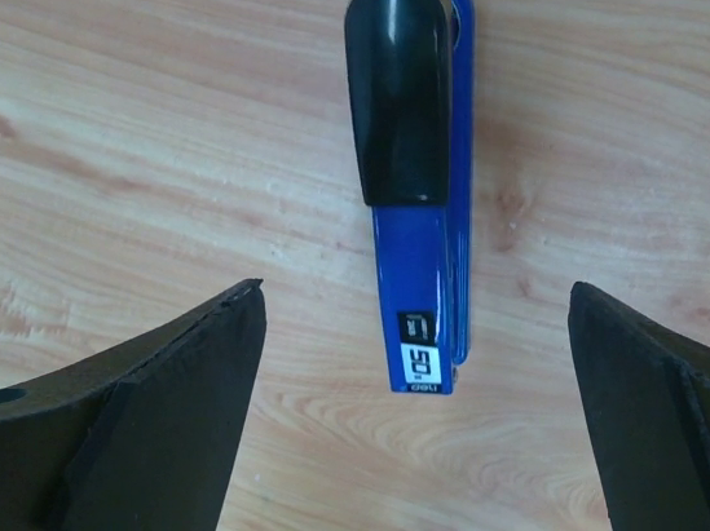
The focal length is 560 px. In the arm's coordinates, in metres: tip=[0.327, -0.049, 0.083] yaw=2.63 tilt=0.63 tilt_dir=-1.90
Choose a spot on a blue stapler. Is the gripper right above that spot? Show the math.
Blue stapler: pixel (417, 208)
Where the gripper would land: (426, 257)
Gap right in the image ≈ -0.003 m
Gap up in the image ≈ 0.017 m
Image right, in the arm's axes = (cos(yaw), sin(yaw)) = (cos(2.63), sin(2.63)) = (-0.872, 0.490)
Image up, in the arm's axes = (-sin(yaw), cos(yaw)) = (-0.490, -0.872)
Move = gap right × image right + gap up × image up = -0.003 × (-0.872, 0.490) + 0.017 × (-0.490, -0.872) = (-0.006, -0.016) m
New position = tip + move = (0.327, -0.049) + (-0.006, -0.016) = (0.321, -0.065) m
Distance to move = √((-0.006)² + (-0.016)²) = 0.017 m
Lined up (within 0.02 m)? 0.017 < 0.02, so yes
